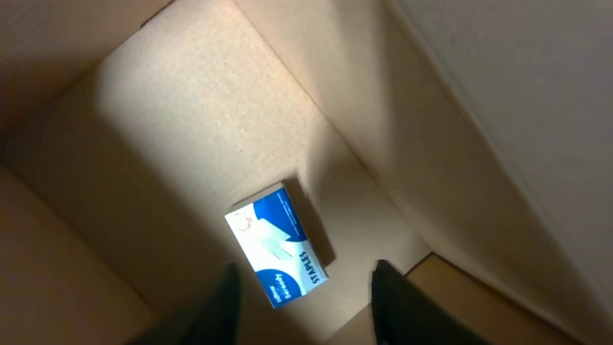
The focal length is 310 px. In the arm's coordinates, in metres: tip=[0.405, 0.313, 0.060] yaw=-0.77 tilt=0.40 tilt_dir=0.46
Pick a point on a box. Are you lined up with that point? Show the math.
Box: pixel (262, 218)
Going straight down, the gripper lands at: (289, 240)
Gap right in the image ≈ -0.013 m
Gap up in the image ≈ 0.010 m
Image right, in the arm's axes = (cos(yaw), sin(yaw)) = (cos(-0.77), sin(-0.77)) = (0.718, -0.696)
Image up, in the arm's axes = (-sin(yaw), cos(yaw)) = (0.696, 0.718)
Move = gap right × image right + gap up × image up = -0.013 × (0.718, -0.696) + 0.010 × (0.696, 0.718) = (-0.002, 0.016) m
New position = tip + move = (0.405, 0.313) + (-0.002, 0.016) = (0.403, 0.329) m
Distance to move = √((-0.002)² + 0.016²) = 0.016 m
Lined up (within 0.02 m)? 0.016 < 0.02, so yes
